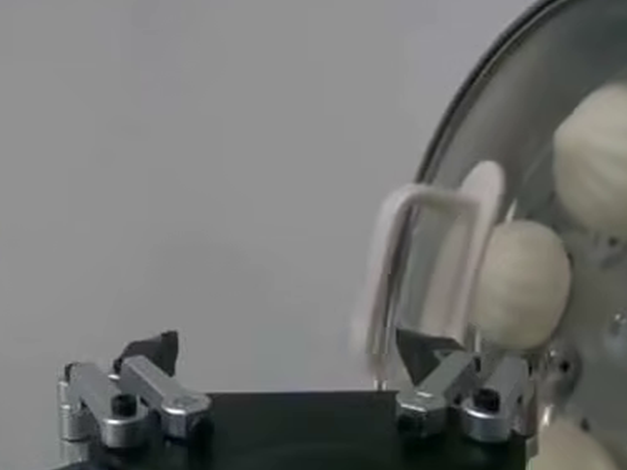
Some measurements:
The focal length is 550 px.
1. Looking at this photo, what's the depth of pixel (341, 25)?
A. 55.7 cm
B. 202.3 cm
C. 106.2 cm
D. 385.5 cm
A
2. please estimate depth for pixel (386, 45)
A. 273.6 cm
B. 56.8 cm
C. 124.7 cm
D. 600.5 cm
B
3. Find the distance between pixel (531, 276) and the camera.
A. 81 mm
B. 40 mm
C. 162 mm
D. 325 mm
D
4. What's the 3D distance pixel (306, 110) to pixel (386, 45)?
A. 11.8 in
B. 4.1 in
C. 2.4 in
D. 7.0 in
B
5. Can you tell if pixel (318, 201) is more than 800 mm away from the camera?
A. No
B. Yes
A
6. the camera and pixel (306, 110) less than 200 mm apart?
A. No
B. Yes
A
